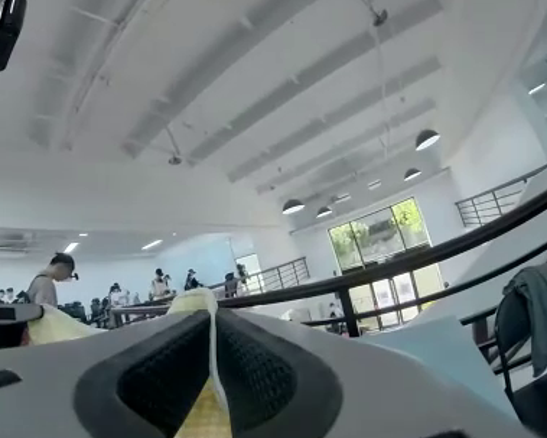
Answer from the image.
- 3D distance between the surface at [396, 45] and the surface at [373, 114]: 6 feet
- further back: the surface at [143, 23] or the surface at [313, 305]: the surface at [313, 305]
- additional distance the surface at [373, 114] beyond the surface at [396, 45]: 6 feet
- camera depth of the surface at [361, 51]: 10 feet
- measured distance the surface at [143, 23] to the surface at [361, 51]: 10 feet
